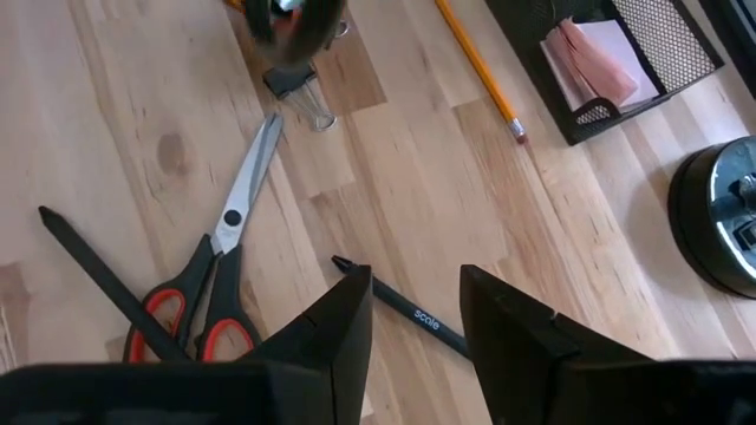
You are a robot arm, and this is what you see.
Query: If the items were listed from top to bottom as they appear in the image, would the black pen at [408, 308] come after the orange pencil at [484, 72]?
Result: yes
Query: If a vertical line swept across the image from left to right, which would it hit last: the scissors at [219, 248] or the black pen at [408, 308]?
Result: the black pen
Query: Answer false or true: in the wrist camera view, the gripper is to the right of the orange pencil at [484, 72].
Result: false
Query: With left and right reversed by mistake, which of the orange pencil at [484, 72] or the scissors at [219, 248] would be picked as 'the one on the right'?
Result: the scissors
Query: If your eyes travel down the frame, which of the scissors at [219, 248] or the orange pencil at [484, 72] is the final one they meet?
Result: the scissors
